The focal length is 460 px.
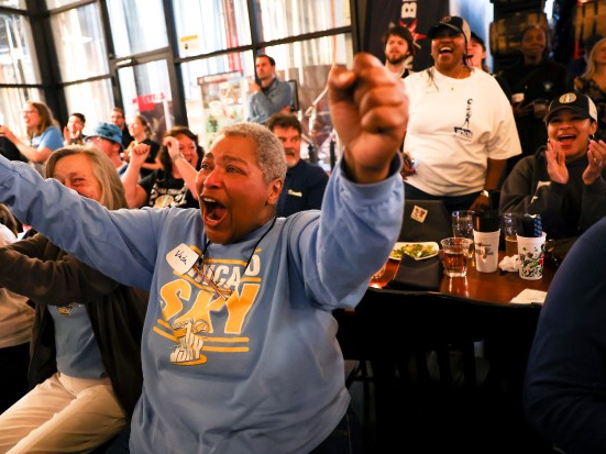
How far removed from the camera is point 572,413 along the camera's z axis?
91 centimetres

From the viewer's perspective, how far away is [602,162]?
1.92 metres

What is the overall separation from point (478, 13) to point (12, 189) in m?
5.71

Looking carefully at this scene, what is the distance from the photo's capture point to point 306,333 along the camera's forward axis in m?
1.09

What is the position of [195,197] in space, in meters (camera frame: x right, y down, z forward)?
(-0.70, -0.19, 2.98)

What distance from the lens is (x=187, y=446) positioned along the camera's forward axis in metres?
1.11

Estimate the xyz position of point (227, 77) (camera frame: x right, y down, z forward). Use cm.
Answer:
(-104, -206, 636)

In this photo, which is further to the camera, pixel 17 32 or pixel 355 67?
pixel 17 32

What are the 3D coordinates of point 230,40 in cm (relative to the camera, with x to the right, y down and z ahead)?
(-99, -254, 629)

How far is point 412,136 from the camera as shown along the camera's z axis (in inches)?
119

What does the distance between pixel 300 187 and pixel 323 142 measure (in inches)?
123

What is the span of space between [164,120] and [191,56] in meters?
1.08

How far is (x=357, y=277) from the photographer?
34.0 inches

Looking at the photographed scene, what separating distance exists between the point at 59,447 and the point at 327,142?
4.87m

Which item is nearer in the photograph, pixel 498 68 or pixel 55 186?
pixel 55 186

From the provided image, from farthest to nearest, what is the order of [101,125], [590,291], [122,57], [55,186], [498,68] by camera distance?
[122,57], [498,68], [101,125], [55,186], [590,291]

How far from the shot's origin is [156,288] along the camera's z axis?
4.15ft

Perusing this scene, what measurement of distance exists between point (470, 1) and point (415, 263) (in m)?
4.52

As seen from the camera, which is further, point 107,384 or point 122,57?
point 122,57

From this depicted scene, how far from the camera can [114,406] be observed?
1.46 meters

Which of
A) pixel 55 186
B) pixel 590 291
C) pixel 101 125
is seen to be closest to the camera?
pixel 590 291

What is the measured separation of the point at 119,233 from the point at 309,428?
755 millimetres

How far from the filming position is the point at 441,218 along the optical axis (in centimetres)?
235
